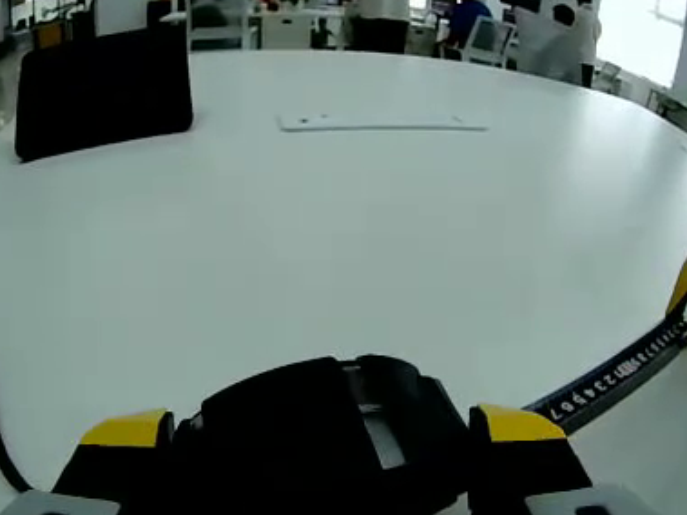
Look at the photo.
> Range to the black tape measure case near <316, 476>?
0.07 m
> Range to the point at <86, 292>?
0.20 m
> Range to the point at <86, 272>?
0.22 m
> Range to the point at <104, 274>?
0.22 m
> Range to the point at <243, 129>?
0.42 m
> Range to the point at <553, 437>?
0.08 m
